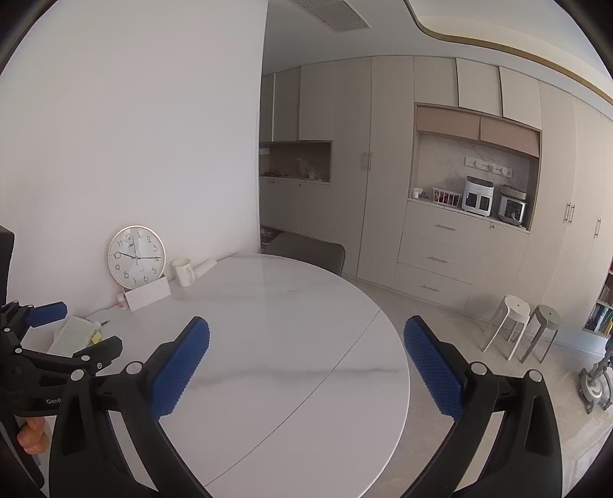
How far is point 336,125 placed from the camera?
2.05 m

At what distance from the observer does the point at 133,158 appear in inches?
27.07

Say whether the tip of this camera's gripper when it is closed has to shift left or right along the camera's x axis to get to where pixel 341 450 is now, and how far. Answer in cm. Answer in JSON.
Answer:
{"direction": "right", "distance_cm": 7.8}

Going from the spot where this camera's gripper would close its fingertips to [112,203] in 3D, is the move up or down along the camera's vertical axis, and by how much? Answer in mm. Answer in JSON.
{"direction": "up", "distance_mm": 226}

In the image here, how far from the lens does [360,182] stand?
2.11 m

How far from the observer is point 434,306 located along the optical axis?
201.3 centimetres

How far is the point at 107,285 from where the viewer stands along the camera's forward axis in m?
0.72

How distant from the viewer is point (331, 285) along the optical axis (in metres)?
1.01

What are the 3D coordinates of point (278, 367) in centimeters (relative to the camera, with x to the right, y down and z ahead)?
(-7.4, 32.0, 60.5)

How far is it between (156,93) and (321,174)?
6.535ft

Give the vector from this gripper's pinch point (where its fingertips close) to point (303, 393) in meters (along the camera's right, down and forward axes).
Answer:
(-0.006, 0.321, 0.401)

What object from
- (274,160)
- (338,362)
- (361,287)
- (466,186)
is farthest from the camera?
(274,160)

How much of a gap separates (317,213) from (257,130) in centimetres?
143.7

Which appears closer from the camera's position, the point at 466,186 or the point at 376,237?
the point at 466,186

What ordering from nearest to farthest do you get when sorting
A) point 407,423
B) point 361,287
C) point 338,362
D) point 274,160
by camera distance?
point 338,362, point 407,423, point 361,287, point 274,160

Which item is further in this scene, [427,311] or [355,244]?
[355,244]

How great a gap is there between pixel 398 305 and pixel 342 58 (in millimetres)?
2474

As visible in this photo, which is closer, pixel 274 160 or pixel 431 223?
pixel 431 223

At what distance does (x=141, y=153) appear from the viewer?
2.328 ft

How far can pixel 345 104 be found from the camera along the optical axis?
192.5cm

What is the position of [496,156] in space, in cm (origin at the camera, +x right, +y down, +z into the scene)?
(169.7, -86.1, 145.3)

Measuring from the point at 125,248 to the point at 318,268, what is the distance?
869 mm

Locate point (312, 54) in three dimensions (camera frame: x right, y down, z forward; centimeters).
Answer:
(7.4, -197.2, 173.3)

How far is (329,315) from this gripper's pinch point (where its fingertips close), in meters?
0.72

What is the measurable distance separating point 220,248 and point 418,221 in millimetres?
1610

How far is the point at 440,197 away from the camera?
180.6 centimetres

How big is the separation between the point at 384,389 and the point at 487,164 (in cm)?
208.5
